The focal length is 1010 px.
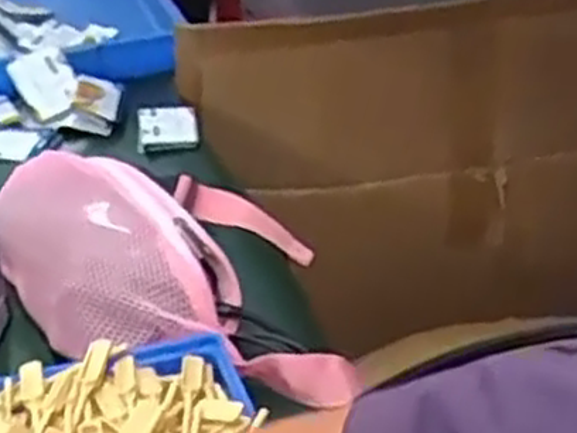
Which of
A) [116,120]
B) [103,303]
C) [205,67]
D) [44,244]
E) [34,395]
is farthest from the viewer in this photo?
[205,67]

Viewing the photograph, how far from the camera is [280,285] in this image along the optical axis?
787 millimetres

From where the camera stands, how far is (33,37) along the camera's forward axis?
1048 millimetres

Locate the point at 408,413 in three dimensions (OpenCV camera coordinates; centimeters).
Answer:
(3.2, 5.3, 27.7)

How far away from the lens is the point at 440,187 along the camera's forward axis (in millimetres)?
1104

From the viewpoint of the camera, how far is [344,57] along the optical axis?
3.413ft

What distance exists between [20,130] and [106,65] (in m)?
0.134

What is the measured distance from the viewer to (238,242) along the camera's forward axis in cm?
78.3

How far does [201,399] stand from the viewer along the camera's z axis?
560mm

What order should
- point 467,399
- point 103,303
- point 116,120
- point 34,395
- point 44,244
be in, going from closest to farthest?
point 467,399 → point 34,395 → point 103,303 → point 44,244 → point 116,120

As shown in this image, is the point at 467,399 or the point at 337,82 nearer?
the point at 467,399

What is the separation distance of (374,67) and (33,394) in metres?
0.607

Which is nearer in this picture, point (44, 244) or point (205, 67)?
point (44, 244)

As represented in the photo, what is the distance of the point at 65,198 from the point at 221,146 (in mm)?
371

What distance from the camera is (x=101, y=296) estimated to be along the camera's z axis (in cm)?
61.8

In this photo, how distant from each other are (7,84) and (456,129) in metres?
0.512

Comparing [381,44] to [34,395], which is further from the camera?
[381,44]

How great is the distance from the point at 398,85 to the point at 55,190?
485 mm

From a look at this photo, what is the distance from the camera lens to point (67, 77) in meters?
0.972

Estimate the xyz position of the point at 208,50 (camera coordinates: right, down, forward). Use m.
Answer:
(-0.080, -0.166, 1.009)

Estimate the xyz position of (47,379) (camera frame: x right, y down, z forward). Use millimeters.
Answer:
(-139, 94, 580)

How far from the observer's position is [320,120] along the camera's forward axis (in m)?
1.151

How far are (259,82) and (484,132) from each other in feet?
0.950
